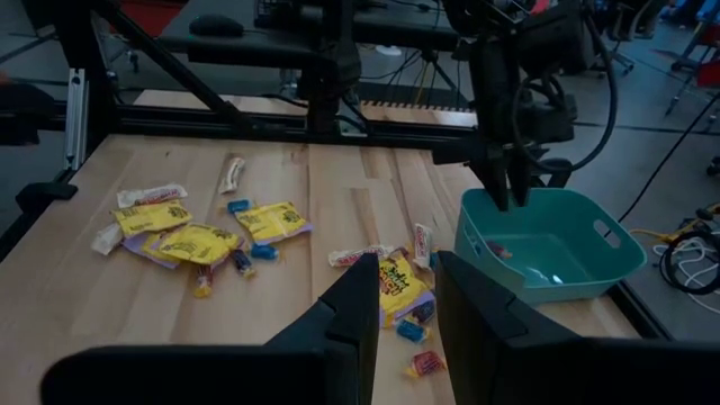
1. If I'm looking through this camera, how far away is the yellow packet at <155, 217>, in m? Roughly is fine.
Around 0.45 meters.
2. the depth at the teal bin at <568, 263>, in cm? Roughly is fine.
It's 51 centimeters away.
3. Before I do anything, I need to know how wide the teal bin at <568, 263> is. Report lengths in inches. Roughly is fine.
My estimate is 9 inches.
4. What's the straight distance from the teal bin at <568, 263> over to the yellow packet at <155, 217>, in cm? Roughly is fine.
About 55 centimeters, straight-line.
